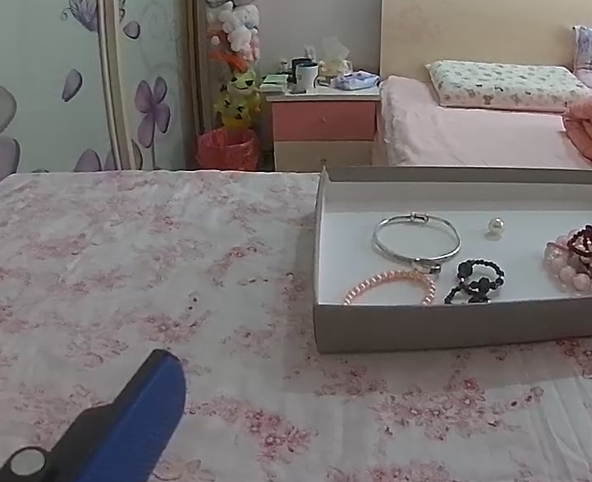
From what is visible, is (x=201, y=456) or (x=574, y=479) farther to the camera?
(x=201, y=456)

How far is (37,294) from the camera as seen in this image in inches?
13.76

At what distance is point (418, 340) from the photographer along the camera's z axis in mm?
277

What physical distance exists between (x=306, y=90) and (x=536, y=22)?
1.11 metres

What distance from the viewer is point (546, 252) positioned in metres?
0.35

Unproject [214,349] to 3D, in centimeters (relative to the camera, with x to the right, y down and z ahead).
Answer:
(-5.0, 6.4, 29.6)

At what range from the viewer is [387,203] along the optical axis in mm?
445

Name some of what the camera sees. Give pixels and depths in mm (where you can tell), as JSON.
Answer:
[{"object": "shallow grey tray", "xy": [528, 321], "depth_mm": 265}, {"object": "silver bangle", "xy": [417, 236]}, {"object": "nightstand", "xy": [324, 119], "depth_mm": 2039}, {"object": "black bead bracelet", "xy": [476, 281]}, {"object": "pink pearl bracelet", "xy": [390, 289]}, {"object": "pearl ring", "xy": [493, 228]}]

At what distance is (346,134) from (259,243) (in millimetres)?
1730

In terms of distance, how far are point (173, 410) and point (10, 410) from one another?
0.21 metres

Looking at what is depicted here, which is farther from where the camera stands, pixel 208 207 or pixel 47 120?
pixel 47 120

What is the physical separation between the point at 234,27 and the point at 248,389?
2.04 m

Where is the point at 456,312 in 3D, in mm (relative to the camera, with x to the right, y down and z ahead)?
(87, 40, 265)

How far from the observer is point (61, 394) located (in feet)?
0.86

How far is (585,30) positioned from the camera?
1867 mm

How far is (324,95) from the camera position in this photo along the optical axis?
199.9cm

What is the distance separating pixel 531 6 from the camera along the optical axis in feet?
6.38

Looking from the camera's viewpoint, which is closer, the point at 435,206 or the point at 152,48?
the point at 435,206
